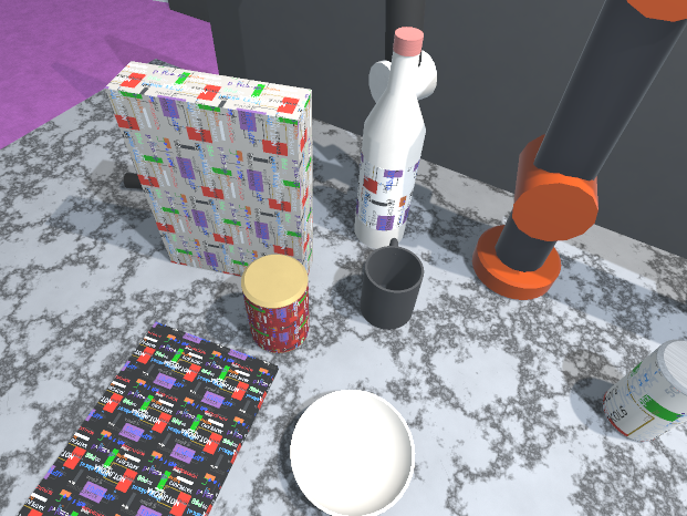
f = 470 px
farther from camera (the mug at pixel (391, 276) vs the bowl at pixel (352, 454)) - The mug
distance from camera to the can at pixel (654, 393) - 0.469 meters
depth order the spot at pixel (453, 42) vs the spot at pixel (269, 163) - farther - The spot at pixel (453, 42)
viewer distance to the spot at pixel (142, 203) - 0.730 meters
